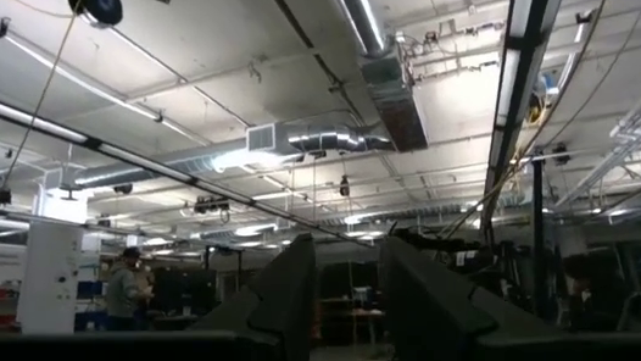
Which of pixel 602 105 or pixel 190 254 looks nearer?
pixel 602 105

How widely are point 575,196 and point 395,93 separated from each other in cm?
354.4

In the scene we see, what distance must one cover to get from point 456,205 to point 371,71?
11.281ft

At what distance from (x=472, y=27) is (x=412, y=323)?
3167 mm

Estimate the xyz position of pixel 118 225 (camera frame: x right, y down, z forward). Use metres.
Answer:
(-3.025, 0.665, 5.817)

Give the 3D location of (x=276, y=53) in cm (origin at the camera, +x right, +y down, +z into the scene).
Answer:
(-35.5, -100.8, 311.8)

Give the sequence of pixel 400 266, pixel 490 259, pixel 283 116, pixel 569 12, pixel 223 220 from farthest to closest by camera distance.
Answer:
pixel 223 220 → pixel 283 116 → pixel 569 12 → pixel 490 259 → pixel 400 266

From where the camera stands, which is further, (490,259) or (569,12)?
(569,12)

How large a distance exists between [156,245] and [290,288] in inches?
241.06

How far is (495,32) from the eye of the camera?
289.1 centimetres

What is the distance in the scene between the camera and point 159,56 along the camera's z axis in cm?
308.3

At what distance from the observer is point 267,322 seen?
0.060 meters

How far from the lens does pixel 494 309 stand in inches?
2.61

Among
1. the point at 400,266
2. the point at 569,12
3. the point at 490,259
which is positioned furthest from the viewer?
the point at 569,12

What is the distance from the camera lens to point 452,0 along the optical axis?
261.9cm

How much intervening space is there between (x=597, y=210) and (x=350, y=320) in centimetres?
340.1

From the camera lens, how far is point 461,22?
2804mm

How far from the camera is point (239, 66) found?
324.1cm

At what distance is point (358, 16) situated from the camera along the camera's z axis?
2.310 meters

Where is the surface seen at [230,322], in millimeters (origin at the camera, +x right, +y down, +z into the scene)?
(-14, 22, 60)

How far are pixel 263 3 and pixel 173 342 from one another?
114.10 inches

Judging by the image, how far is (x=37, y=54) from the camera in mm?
2933

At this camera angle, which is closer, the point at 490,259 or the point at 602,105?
the point at 490,259
